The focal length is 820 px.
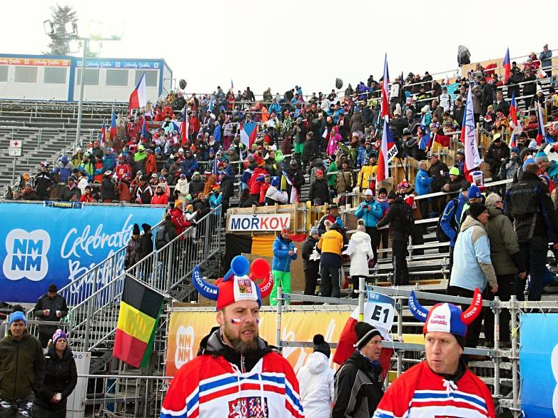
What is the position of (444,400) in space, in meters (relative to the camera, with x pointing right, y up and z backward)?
(0.91, -1.05, -4.47)

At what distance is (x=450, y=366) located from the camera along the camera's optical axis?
4.55 meters

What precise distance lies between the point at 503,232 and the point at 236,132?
19.6 meters

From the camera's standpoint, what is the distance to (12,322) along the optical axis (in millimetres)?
10055

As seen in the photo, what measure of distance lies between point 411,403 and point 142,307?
12.0 m

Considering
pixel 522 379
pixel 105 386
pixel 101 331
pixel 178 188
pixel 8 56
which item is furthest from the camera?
pixel 8 56

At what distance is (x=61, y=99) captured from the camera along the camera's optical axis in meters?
55.9

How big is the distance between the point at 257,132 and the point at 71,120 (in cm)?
1878

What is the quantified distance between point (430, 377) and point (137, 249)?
50.0ft

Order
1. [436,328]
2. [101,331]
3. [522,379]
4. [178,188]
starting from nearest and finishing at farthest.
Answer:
[436,328], [522,379], [101,331], [178,188]

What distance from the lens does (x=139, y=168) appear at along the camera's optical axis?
25.6 meters

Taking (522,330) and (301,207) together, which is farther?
(301,207)

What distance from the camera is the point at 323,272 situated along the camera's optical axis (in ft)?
48.2

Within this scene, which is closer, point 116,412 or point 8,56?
point 116,412

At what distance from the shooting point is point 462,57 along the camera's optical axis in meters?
31.2

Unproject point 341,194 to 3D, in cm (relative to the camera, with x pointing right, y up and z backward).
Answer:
(141, 32, -1855)

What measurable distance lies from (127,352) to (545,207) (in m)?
8.89

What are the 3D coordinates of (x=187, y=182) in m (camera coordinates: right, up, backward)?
(-2.58, 0.75, -23.00)

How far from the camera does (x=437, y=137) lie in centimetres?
1933

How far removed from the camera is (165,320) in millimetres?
16891

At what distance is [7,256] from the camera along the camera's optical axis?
21750 mm

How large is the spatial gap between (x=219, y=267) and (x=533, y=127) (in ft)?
27.1

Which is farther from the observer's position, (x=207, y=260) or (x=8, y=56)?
(x=8, y=56)
